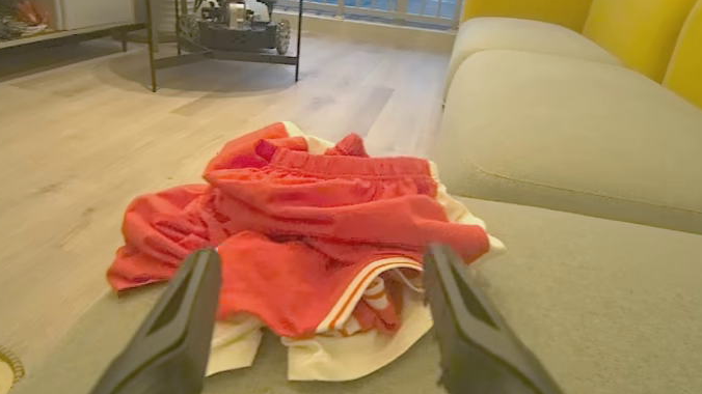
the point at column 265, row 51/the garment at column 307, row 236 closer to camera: The garment at column 307, row 236.
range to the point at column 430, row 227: 315 millimetres.
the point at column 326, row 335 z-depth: 292 millimetres.
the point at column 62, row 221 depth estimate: 1119 millimetres.
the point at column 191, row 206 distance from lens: 414 millimetres.
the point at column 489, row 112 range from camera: 932 millimetres.
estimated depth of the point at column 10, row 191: 1208 millimetres.
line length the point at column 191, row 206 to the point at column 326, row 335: 183 millimetres.
